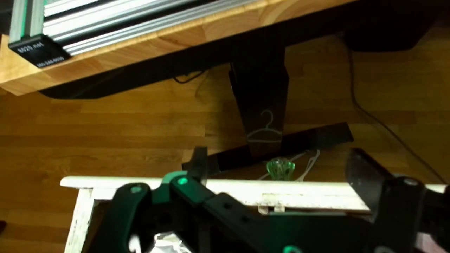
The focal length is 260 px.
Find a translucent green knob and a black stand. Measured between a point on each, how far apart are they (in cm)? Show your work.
Translucent green knob: pixel (280, 166), depth ≈ 27.2 cm
Black stand: pixel (258, 73), depth ≈ 41.0 cm
Offset across the image ≈ 12.7 cm
Depth offset = 41.0 − 27.2 = 13.8 cm
Straight-line distance = √(offset across the image² + depth offset²) = √(12.7² + 13.8²) = 18.8 cm
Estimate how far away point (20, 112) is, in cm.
135.4
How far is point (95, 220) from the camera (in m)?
0.272
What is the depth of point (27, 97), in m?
1.385
